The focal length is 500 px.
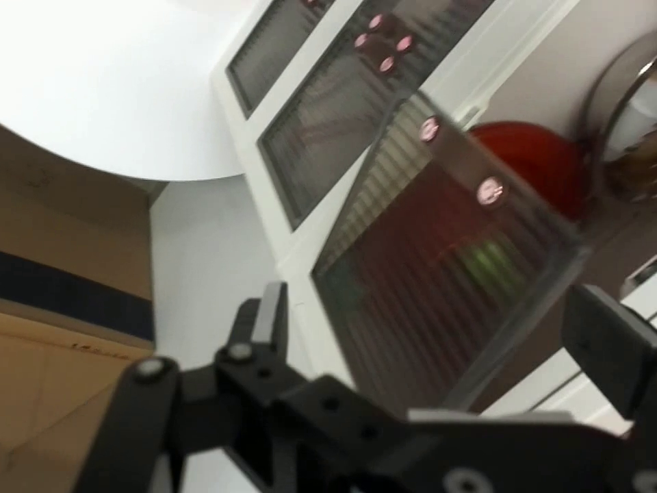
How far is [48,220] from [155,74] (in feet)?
2.296

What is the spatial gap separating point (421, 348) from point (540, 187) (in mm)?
240

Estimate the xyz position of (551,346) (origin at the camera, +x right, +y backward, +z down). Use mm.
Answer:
(129, -290, 58)

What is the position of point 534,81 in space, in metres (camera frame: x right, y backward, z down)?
(0.182, -0.443, -0.146)

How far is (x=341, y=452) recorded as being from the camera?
0.267 feet

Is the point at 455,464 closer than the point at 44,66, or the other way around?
the point at 455,464

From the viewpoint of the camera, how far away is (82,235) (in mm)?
1389

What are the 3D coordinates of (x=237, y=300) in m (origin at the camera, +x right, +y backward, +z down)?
(-0.200, -1.107, 0.119)

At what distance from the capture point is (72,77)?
0.831 m

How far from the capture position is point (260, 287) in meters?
1.065

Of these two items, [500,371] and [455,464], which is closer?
[455,464]

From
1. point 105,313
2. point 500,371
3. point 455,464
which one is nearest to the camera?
point 455,464

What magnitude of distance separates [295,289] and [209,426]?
1.198 ft

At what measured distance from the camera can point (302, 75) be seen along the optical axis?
636 mm

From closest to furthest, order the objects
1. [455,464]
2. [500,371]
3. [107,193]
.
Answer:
[455,464], [500,371], [107,193]

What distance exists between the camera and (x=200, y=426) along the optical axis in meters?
0.111

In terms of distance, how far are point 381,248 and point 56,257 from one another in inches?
44.42

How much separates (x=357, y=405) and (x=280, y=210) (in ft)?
1.553

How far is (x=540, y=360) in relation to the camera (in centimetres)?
29.0

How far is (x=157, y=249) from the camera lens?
61.72 inches

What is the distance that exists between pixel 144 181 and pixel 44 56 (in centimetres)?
95.6

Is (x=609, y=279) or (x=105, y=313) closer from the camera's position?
(x=609, y=279)

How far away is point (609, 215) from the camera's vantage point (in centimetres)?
56.0
